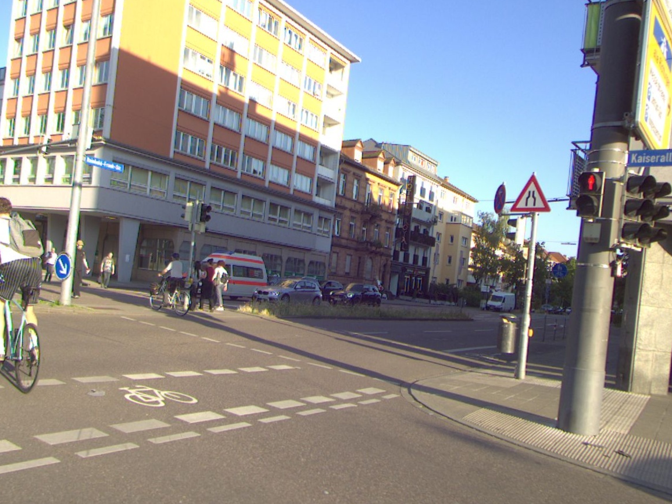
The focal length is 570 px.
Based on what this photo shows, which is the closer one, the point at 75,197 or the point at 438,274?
the point at 75,197

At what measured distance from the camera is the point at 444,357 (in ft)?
47.4

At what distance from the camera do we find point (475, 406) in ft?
27.2

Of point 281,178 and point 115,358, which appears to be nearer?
point 115,358

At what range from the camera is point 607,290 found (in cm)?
718

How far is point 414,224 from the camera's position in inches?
2834

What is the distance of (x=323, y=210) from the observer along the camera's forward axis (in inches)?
2154

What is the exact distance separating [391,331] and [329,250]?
35.8 meters

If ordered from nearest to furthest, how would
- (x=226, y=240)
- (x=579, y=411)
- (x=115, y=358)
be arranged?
(x=579, y=411) < (x=115, y=358) < (x=226, y=240)

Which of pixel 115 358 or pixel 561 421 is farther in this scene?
pixel 115 358

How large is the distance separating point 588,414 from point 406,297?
61950 mm

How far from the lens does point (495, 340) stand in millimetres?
22714

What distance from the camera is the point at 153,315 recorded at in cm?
1501

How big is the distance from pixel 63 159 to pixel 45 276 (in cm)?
3465

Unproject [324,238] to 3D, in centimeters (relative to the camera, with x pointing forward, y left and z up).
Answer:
(5504, 121, 124)

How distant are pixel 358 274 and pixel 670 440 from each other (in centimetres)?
5360

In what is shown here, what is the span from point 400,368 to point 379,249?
50.0 m

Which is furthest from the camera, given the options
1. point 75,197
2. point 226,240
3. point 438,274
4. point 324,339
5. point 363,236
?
point 438,274

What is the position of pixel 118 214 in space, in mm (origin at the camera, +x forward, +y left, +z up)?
(35450, 13537, 2223)

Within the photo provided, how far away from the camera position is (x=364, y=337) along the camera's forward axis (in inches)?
671

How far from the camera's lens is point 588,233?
23.7 feet

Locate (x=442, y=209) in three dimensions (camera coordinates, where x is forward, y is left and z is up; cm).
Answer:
(7887, -1450, 552)

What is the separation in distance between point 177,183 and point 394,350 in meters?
28.8
